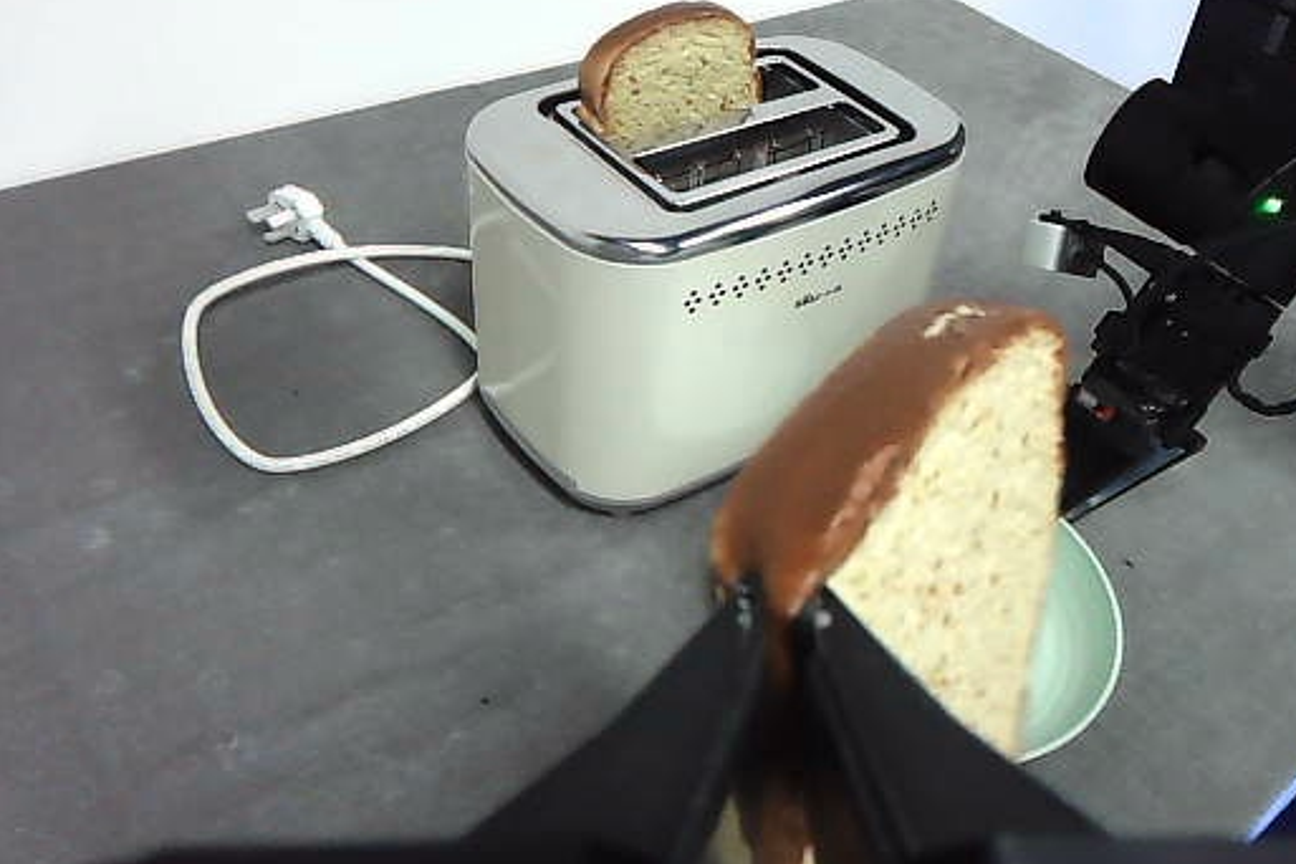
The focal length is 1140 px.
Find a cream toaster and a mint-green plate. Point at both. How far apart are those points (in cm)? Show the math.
Cream toaster: pixel (716, 264), depth: about 51.1 cm
Mint-green plate: pixel (1090, 642), depth: about 55.7 cm
Offset across the image: about 25.3 cm
Depth offset = 55.7 - 51.1 = 4.6 cm
Total distance = sqrt(offset across the image^2 + depth offset^2) = sqrt(25.3^2 + 4.6^2) = 25.7 cm
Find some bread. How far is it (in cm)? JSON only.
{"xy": [953, 514], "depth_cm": 15.2}
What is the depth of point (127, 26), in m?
0.764
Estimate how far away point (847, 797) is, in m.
0.091
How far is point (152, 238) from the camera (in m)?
0.742
